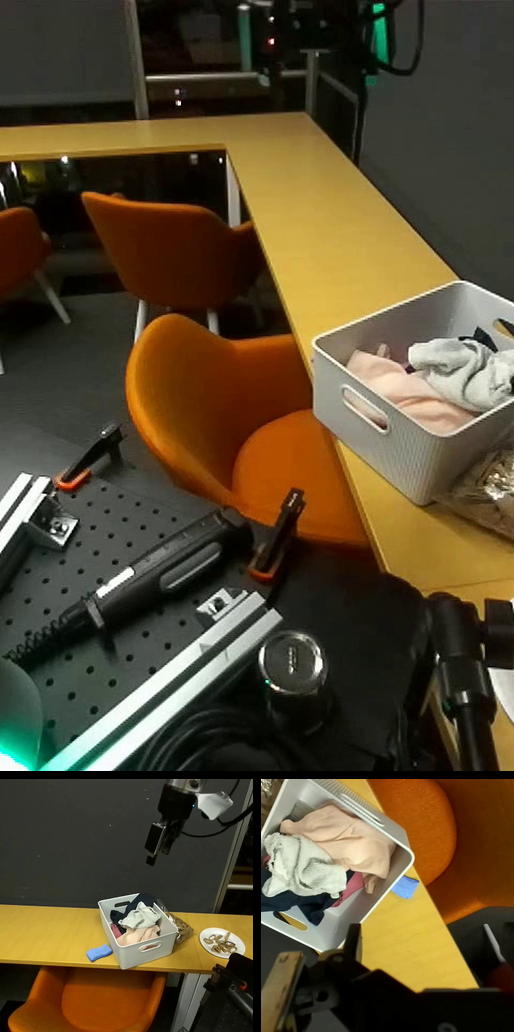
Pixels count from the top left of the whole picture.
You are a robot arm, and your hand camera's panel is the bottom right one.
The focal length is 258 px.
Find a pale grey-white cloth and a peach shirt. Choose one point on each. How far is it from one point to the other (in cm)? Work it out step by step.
Pale grey-white cloth: at (306, 866), depth ≈ 58.2 cm
Peach shirt: at (358, 845), depth ≈ 60.2 cm
Difference in the image plane ≈ 12.7 cm
Depth difference = 60.2 - 58.2 = 2.0 cm
Total distance = √(difference in the image plane² + depth difference²) = √(12.7² + 2.0²) = 12.9 cm
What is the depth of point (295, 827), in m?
0.61
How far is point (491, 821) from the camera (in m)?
0.75
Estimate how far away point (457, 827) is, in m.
0.96
